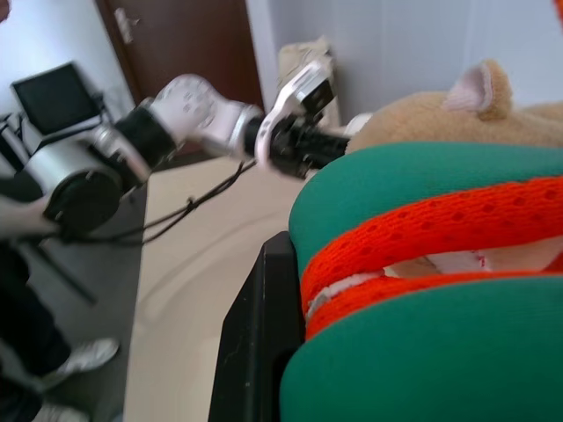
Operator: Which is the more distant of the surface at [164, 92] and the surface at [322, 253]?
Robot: The surface at [164, 92] is the farther one.
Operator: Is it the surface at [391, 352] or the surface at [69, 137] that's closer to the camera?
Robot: The surface at [391, 352] is nearer the lens.
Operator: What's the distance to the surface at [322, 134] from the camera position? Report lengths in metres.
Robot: Roughly 0.310 metres from the viewpoint.
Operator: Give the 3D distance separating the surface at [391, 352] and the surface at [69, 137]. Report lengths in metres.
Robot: 0.352 metres or so.
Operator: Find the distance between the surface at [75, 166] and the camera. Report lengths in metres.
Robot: Roughly 0.290 metres.
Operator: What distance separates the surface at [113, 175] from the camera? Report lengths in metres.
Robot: The depth is 0.314 metres.
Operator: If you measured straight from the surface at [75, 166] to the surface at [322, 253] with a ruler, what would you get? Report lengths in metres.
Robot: About 0.291 metres apart.
